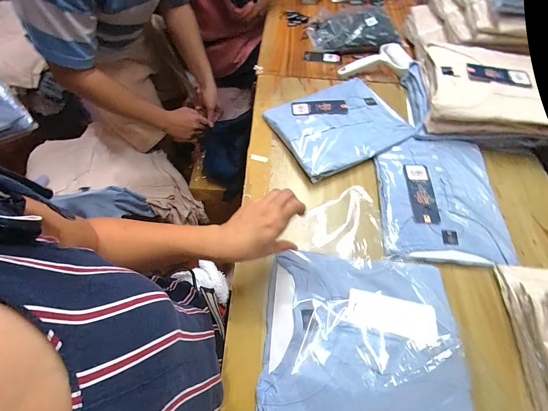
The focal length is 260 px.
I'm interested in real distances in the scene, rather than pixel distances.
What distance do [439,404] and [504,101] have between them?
1.751 ft

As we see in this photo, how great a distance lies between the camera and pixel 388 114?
22.66 inches

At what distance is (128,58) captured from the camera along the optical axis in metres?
0.80

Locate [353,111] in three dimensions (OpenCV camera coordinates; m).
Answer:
(0.174, -0.204, 0.575)

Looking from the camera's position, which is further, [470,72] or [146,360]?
[470,72]

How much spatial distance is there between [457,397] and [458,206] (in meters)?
0.30

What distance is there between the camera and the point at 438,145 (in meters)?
0.52

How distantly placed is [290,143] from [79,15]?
19.25 inches

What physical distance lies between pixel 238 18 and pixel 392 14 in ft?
1.76

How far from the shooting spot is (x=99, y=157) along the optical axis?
3.162ft

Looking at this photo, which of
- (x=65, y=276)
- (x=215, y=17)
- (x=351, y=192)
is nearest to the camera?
(x=65, y=276)

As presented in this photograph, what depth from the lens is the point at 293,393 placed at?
32.9 centimetres

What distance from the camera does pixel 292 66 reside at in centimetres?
71.9

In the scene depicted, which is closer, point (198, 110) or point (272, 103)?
point (272, 103)

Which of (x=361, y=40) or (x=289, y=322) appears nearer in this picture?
(x=289, y=322)

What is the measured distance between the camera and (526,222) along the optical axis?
0.50m

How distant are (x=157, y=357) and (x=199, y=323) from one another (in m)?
0.13

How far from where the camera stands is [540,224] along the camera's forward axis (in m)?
0.49

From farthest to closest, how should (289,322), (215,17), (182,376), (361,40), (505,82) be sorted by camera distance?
1. (215,17)
2. (361,40)
3. (505,82)
4. (289,322)
5. (182,376)

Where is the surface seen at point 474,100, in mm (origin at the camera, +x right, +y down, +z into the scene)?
(376, -198, 496)

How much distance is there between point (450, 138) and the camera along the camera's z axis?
0.53 m

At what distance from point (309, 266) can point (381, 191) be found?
20.9cm

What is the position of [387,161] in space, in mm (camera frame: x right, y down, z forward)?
(223, -87, 521)
